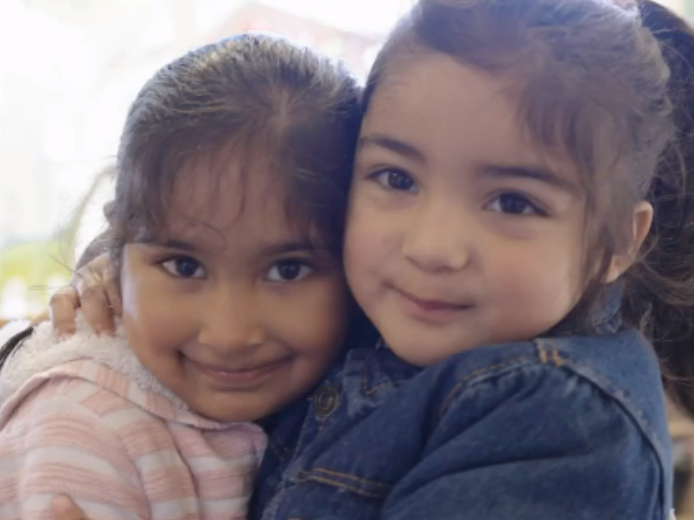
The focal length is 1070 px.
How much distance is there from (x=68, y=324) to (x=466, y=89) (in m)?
0.47

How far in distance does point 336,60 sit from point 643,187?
0.31m

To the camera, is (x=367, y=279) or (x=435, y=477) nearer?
(x=435, y=477)

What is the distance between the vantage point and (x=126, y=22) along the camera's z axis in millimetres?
3814

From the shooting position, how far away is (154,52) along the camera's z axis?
387 centimetres

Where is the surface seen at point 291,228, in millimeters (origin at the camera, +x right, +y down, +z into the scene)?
(-47, -27, 918)

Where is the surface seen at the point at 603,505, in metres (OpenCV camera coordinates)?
(0.18, 0.17, 0.74)

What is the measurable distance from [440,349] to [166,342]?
9.8 inches

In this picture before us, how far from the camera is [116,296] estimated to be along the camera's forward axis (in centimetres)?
105

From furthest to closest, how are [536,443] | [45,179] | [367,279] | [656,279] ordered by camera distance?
[45,179] > [656,279] > [367,279] > [536,443]

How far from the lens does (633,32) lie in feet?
2.92

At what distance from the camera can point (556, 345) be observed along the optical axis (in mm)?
799

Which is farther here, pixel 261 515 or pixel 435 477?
pixel 261 515

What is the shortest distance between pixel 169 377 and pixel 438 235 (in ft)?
0.94

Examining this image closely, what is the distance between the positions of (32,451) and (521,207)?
451 millimetres

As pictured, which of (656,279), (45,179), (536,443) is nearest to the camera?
(536,443)

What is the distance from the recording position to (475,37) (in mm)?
848

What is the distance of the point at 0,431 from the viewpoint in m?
0.99

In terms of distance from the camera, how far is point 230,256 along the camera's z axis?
3.01ft

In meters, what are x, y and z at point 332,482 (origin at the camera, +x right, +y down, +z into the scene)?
(-0.01, 0.17, 0.84)

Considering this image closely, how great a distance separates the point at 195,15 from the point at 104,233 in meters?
2.96

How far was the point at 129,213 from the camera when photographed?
0.96 meters

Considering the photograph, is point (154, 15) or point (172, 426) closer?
point (172, 426)
